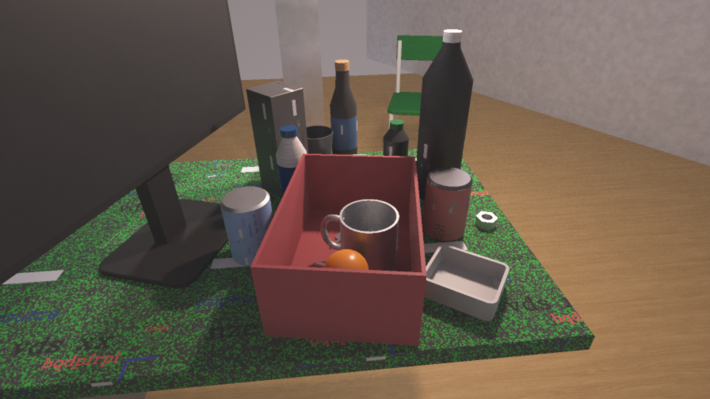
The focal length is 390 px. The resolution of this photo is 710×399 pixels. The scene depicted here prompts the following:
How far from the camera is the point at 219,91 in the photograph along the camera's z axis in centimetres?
74.4

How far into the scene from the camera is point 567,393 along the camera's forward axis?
139.1 cm

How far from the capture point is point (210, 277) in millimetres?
609

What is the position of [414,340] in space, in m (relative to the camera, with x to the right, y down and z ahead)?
(0.075, 0.176, 0.492)

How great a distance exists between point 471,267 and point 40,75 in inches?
23.55

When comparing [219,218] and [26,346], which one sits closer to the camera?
[26,346]

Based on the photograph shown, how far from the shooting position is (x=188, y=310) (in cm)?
55.2

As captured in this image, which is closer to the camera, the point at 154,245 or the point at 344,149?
the point at 154,245

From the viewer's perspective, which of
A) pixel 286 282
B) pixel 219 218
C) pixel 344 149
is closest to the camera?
pixel 286 282

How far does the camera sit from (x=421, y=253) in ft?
1.526

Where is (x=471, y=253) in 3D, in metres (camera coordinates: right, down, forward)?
(0.176, 0.082, 0.596)

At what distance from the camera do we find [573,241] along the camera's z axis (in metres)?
2.117

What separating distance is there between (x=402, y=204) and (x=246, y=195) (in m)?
0.287

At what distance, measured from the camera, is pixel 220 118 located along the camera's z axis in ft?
2.492

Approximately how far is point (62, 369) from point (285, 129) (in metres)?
0.459

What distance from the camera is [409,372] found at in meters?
1.471

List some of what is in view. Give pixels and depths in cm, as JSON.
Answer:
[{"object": "nut", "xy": [486, 220], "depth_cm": 69.7}, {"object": "bottle", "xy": [343, 112], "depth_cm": 85.1}, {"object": "box", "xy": [268, 123], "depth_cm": 72.2}, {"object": "can", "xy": [246, 221], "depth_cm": 57.8}]

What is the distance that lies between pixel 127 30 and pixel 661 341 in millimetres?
2015
